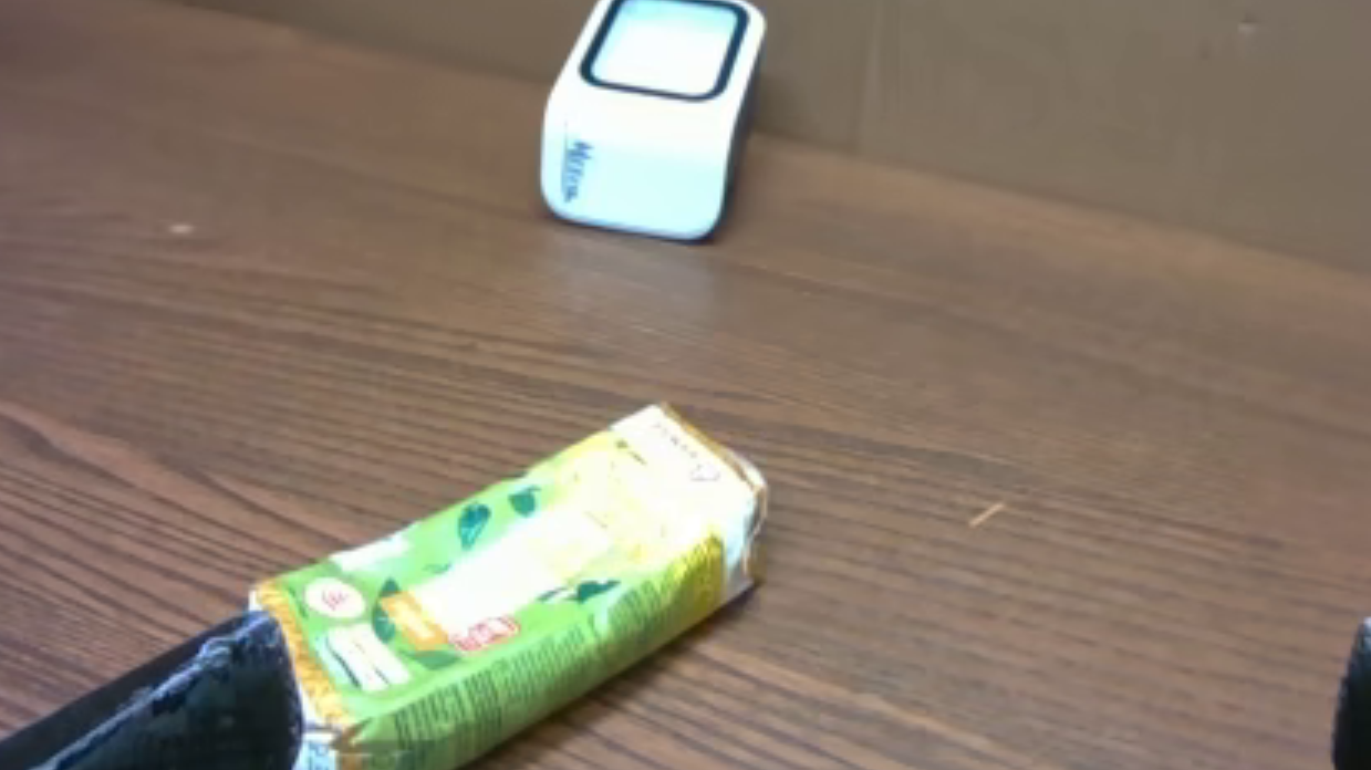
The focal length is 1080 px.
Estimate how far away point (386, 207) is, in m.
0.52
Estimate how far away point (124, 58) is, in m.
0.65
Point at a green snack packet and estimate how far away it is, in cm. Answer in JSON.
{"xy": [463, 622], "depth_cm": 26.7}
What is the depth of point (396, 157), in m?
0.57
